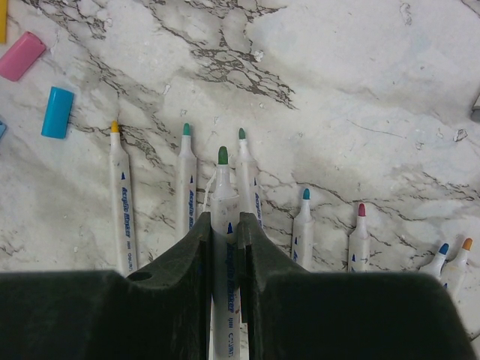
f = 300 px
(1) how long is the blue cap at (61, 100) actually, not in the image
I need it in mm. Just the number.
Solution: 30
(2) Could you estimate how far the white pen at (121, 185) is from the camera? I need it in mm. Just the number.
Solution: 182
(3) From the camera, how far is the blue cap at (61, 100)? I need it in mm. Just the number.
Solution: 178
